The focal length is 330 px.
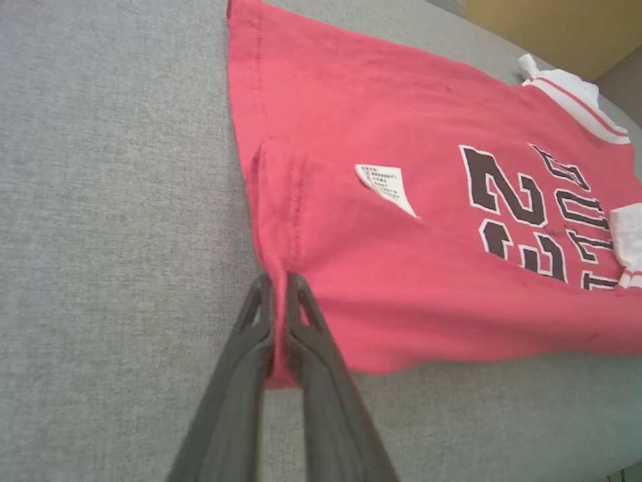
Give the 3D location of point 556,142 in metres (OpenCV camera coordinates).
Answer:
(0.197, -0.083, 0.297)

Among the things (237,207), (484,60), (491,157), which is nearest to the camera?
(237,207)

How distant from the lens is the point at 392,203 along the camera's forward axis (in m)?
0.159

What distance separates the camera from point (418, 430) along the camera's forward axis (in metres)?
0.156

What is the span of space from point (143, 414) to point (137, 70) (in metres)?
0.155

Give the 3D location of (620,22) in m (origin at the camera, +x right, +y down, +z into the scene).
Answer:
(0.523, -0.382, 0.612)

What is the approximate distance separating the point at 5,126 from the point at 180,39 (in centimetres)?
9.9

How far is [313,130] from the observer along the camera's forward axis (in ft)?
0.587

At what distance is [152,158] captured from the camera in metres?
0.137

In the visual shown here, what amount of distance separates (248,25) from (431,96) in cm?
13.6

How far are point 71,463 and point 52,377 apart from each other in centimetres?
2.9

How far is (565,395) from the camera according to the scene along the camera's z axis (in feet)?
0.693

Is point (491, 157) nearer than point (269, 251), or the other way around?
point (269, 251)

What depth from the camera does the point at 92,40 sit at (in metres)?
0.148

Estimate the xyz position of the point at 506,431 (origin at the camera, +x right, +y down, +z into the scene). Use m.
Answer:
(0.101, 0.104, 0.182)

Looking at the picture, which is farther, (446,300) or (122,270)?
(446,300)

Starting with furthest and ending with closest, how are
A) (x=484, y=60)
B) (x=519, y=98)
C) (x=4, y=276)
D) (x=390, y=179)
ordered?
(x=484, y=60) > (x=519, y=98) > (x=390, y=179) > (x=4, y=276)

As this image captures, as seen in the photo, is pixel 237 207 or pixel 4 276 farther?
pixel 237 207

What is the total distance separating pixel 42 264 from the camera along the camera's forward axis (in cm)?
10.4

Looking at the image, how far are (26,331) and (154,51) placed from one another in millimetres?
145

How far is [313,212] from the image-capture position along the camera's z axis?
12.9 centimetres

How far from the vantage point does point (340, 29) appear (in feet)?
0.742

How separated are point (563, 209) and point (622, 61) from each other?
2.383 ft
